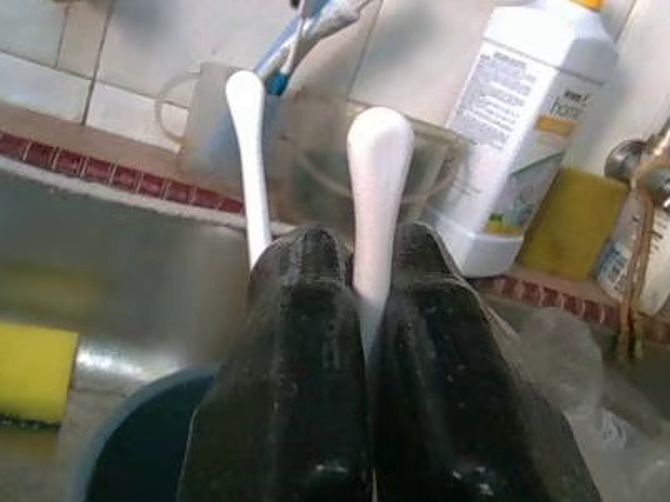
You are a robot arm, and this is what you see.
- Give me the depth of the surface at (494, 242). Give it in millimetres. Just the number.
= 506
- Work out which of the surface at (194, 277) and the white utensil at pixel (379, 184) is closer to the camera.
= white utensil at pixel (379, 184)
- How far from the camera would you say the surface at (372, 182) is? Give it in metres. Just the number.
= 0.08
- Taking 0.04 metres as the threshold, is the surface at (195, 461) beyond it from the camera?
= yes
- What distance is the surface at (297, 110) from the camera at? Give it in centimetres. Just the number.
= 46
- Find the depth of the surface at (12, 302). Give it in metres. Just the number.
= 0.47
